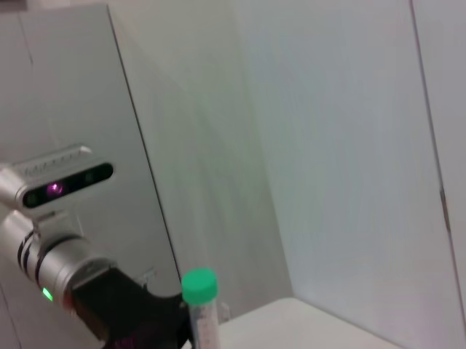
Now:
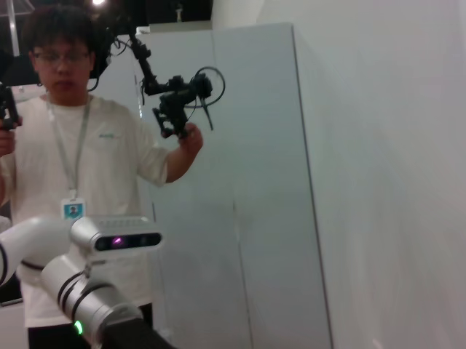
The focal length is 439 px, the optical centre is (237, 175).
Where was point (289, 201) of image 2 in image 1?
[130, 180]
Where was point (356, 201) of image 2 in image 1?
[190, 171]
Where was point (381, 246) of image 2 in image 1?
[215, 208]
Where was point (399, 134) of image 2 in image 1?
[214, 105]
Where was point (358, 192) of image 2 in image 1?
[190, 162]
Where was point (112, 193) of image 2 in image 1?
out of view
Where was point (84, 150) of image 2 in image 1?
out of view
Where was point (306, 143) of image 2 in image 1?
[139, 121]
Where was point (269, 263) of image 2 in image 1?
[119, 244]
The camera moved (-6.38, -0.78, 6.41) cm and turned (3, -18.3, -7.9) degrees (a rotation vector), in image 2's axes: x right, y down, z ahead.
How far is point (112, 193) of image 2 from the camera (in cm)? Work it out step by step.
Same point in image 1: out of view, so can't triangulate
Depth by eye ~ 118.8 cm
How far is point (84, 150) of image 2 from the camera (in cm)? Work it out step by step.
Same point in image 1: out of view, so can't triangulate
Depth by eye ~ 117.6 cm
